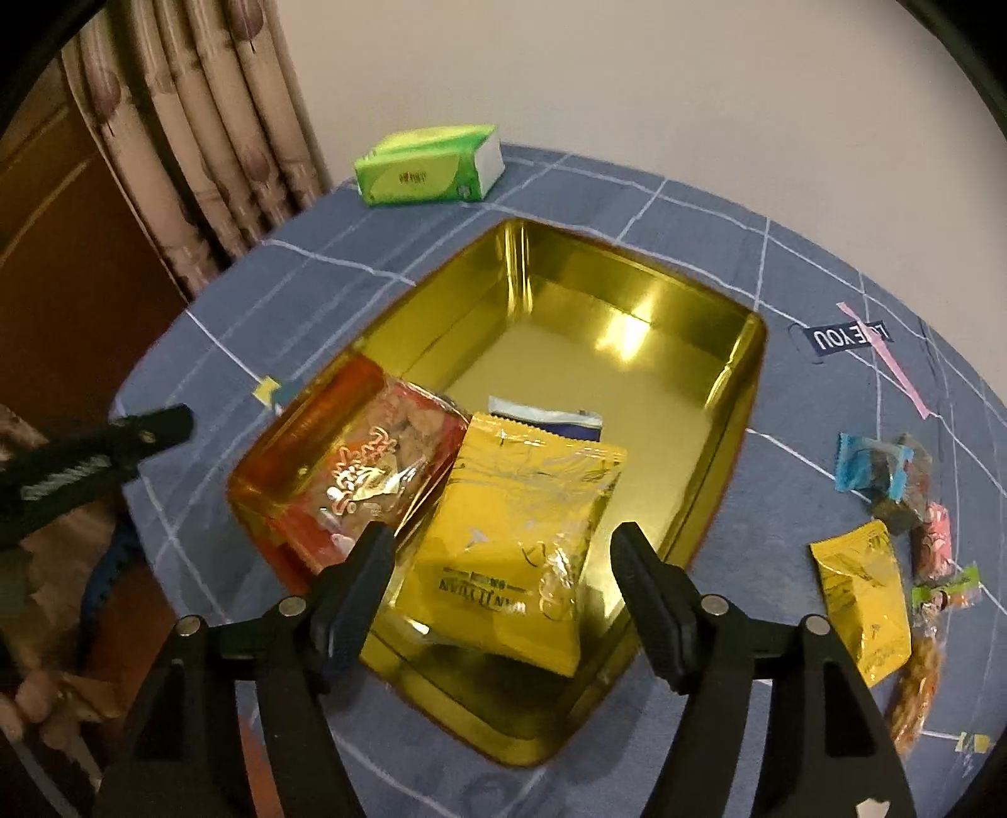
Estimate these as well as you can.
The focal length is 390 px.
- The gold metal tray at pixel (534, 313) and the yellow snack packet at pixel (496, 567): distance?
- The Euclidean distance from the gold metal tray at pixel (534, 313) to the yellow snack packet at pixel (496, 567) measures 16.7 cm.
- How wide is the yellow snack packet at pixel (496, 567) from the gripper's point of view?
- To fit around the yellow snack packet at pixel (496, 567), the fingers should spread 5.9 cm.
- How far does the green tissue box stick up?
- The green tissue box rises 6.3 cm from the table.
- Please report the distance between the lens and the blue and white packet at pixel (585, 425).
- The z-distance from the camera to the blue and white packet at pixel (585, 425) is 18.0 cm.
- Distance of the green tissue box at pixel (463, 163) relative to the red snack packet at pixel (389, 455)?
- The distance separating the red snack packet at pixel (389, 455) and the green tissue box at pixel (463, 163) is roughly 28.9 cm.
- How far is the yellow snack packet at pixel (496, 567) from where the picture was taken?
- The yellow snack packet at pixel (496, 567) is at a depth of 13.3 cm.
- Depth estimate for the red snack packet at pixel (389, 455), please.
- From where the picture was taken, the red snack packet at pixel (389, 455) is about 16.4 cm away.
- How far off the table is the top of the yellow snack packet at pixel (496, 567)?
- The top of the yellow snack packet at pixel (496, 567) is 3.7 cm above the table.
